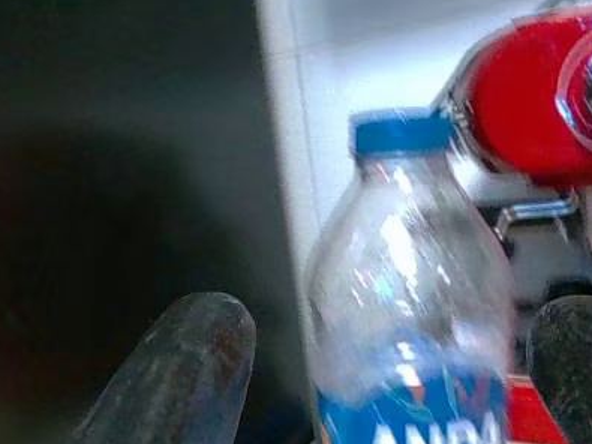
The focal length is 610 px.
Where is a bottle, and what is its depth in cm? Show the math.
Pixel: (411, 306)
Edge pixels: (312, 375), (507, 375)
Size in pixels = 507 - 312 = 195 px
Actual size ~ 5.6 cm
Distance from the camera = focal length * actual size / size in pixels = 610 * 5.6 / 195 = 17.5 cm
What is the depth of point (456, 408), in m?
0.160
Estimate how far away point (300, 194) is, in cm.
65.2
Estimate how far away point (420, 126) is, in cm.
16.7
